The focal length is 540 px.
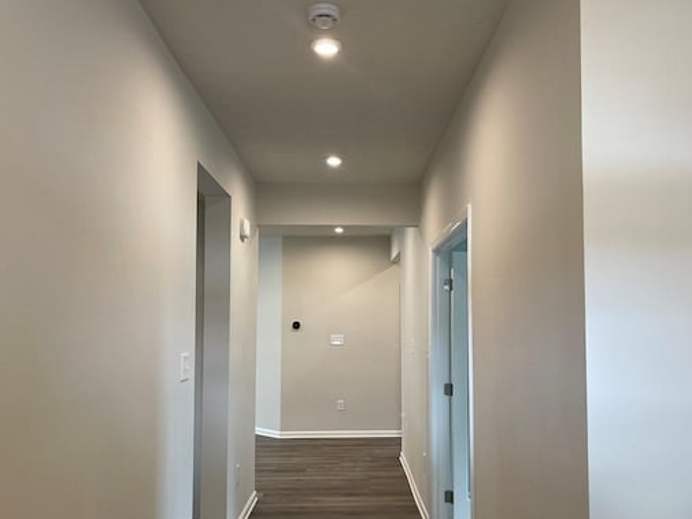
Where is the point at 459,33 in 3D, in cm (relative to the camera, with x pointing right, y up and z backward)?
(44, 86, -210)

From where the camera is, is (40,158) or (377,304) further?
(377,304)

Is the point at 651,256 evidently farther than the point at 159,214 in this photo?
No

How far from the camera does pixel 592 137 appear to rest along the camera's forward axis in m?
1.27

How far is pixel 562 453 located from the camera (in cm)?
136

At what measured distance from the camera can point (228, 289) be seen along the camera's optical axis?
3.49 meters

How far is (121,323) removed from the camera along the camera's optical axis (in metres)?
1.76

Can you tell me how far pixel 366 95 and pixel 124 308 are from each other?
1579mm

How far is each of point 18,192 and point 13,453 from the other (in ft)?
1.85

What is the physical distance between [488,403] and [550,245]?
912 mm

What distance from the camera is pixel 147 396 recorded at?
1991 millimetres

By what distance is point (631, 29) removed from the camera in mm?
1291

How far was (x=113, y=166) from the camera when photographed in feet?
5.63

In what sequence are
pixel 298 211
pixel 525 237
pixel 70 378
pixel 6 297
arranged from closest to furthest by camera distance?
1. pixel 6 297
2. pixel 70 378
3. pixel 525 237
4. pixel 298 211

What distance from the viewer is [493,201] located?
2094 mm

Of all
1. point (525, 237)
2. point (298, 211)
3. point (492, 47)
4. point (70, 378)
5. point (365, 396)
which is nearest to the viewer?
point (70, 378)

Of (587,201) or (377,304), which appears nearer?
(587,201)

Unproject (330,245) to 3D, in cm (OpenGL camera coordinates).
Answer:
(-19, 17, -699)

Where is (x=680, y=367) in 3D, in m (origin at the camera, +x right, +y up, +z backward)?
(0.78, -0.25, -1.23)

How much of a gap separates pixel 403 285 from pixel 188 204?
385 centimetres

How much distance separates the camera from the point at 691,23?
1.30 meters

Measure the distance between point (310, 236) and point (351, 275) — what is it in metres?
0.73

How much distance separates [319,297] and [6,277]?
229 inches
